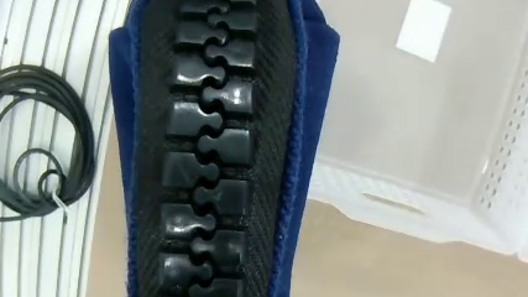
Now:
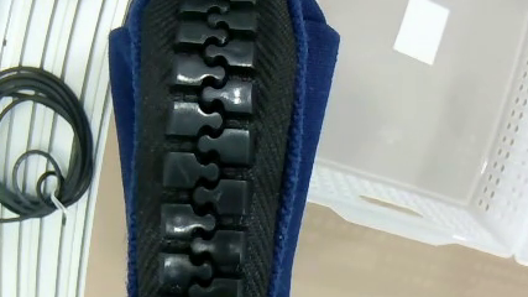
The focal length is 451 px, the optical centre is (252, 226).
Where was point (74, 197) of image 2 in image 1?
[75, 196]
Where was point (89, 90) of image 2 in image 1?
[90, 89]
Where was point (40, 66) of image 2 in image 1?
[41, 64]
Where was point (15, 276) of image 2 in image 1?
[16, 275]
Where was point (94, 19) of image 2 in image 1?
[95, 18]
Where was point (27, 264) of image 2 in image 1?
[29, 263]
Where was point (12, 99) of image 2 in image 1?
[14, 98]
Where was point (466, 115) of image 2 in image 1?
[468, 113]
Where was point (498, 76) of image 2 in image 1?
[500, 74]
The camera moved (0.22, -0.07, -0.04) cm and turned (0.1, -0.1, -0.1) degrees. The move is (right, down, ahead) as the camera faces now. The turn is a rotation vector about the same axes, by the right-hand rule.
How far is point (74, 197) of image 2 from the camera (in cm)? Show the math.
Same point in image 1: (75, 196)
Lens distortion: too large to triangulate
Depth by eye ≈ 41.2 cm
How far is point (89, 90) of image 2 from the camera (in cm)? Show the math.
Same point in image 1: (90, 89)
Lens distortion: too large to triangulate
Depth by eye ≈ 38.9 cm
